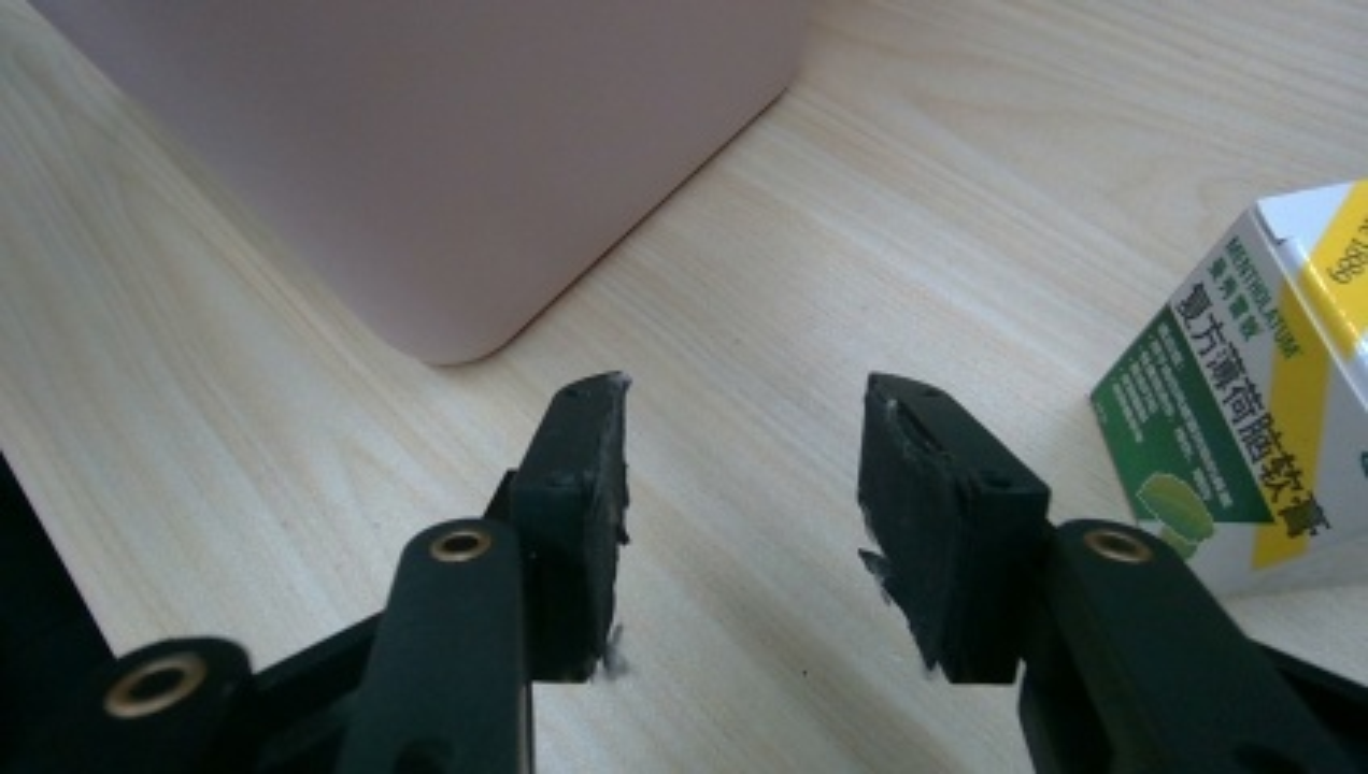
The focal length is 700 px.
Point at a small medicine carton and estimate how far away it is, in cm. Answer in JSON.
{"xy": [1234, 395], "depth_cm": 10.6}
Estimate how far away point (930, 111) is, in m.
0.196
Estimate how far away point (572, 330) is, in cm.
17.7
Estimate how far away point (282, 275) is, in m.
0.199
